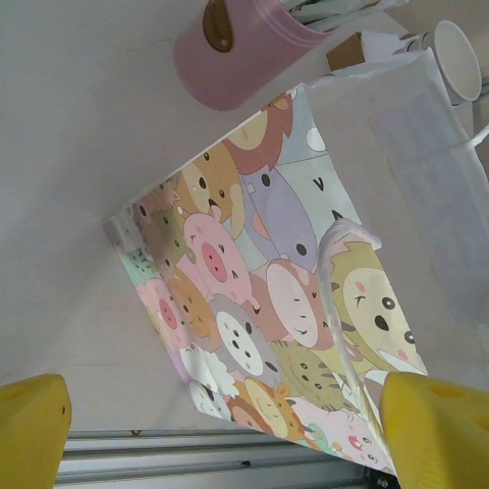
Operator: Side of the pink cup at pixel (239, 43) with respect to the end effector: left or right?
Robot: Right, judging by the image.
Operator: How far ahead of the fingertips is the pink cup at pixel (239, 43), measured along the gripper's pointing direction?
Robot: Around 351mm forward.
